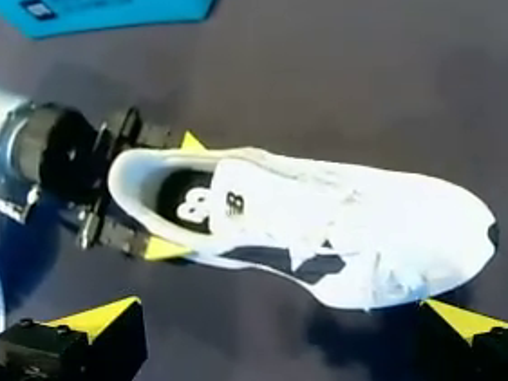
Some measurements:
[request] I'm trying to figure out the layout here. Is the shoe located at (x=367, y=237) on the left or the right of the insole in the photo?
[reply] right
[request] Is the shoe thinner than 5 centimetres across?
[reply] No
